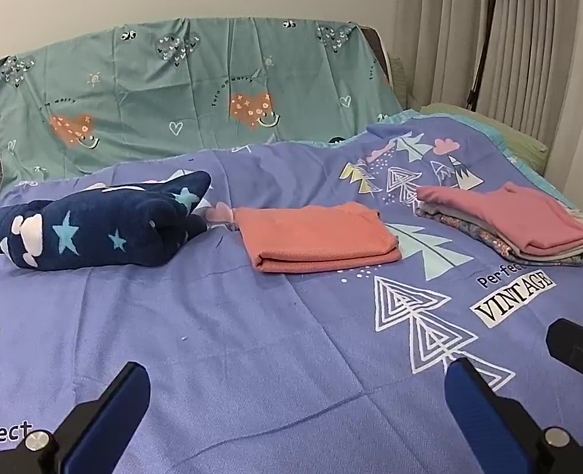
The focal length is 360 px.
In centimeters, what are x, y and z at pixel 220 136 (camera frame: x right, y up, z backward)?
(-22.5, 32.1, -109.0)

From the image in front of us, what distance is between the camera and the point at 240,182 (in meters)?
0.755

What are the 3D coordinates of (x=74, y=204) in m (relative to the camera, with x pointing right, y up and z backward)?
(-0.295, 0.048, -0.421)

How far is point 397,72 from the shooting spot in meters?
1.346

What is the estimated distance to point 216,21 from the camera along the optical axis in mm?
1046

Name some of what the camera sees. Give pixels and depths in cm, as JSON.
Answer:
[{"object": "black floor lamp", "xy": [493, 0], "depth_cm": 95.9}, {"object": "folded orange garment", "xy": [319, 236], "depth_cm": 45.8}, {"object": "purple sheet", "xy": [247, 349], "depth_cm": 31.8}, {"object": "teal patterned cloth", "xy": [200, 93], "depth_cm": 105.6}, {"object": "rumpled navy star-print garment", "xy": [101, 227], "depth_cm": 39.8}, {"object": "green pillow", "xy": [527, 147], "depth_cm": 86.2}]

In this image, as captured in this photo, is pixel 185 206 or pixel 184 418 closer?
pixel 184 418

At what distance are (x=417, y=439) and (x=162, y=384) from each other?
0.220 metres

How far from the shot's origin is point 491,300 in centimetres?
36.6

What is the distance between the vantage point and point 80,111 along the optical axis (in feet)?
3.007

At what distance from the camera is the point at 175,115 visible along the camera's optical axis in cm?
103.6

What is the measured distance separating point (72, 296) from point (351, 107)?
108.5 cm

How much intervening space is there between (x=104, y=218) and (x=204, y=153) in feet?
1.594

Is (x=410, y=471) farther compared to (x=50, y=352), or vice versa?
(x=50, y=352)

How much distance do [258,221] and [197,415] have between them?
29.1 cm

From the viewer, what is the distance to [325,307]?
1.216 ft

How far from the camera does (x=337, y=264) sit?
0.421 m

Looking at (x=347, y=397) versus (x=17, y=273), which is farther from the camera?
(x=17, y=273)
